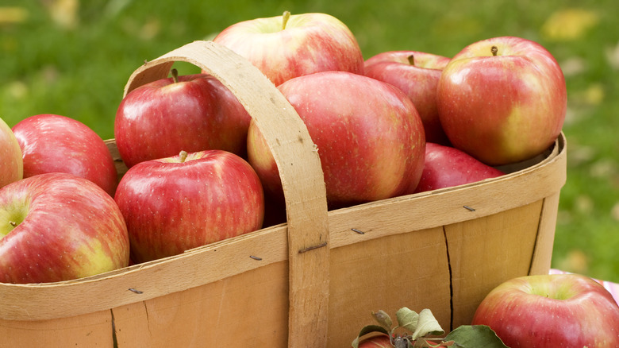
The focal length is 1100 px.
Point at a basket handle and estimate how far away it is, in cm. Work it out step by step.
Location: (291, 176)
Edge pixels: (215, 43), (324, 346)
Span in the image = √((324 - 215)² + (346 - 43)²) = 322 px
Physical span ≈ 15.0 cm
Depth = focal length · physical span / span in the image = 1100 · 15.0 / 322 = 51.2 cm
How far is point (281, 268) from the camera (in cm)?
51.7
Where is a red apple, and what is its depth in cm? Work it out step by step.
Location: (351, 137)
Edge pixels: (252, 122), (424, 152)
Span in the image = √((424 - 252)² + (152 - 122)²) = 175 px
Physical span ≈ 8.6 cm
Depth = focal length · physical span / span in the image = 1100 · 8.6 / 175 = 54.1 cm
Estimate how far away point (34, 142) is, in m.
0.569
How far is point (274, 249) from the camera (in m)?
0.510
